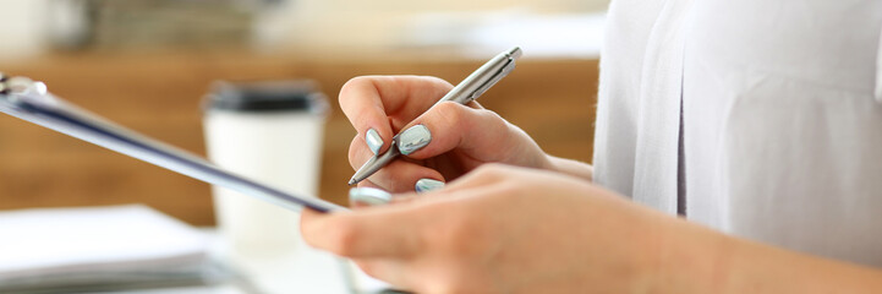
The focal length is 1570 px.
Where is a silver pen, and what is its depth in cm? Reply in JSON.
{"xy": [452, 96], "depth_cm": 87.8}
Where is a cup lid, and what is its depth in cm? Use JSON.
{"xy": [266, 97], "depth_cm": 119.5}
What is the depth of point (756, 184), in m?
0.74
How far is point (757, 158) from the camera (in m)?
0.74
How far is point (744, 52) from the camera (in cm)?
74.5
